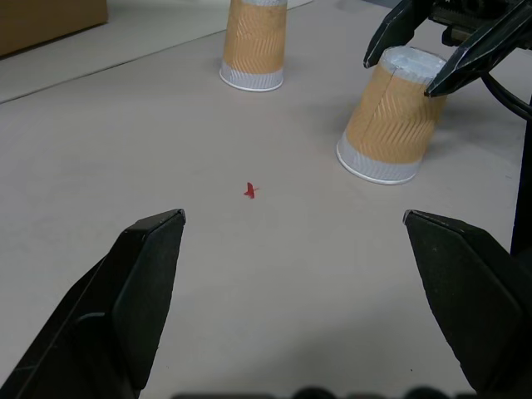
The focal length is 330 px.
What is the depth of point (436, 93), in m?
0.20
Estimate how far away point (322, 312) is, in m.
0.16
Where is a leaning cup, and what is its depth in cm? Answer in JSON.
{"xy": [391, 125], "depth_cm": 23.4}
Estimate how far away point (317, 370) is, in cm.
14.3
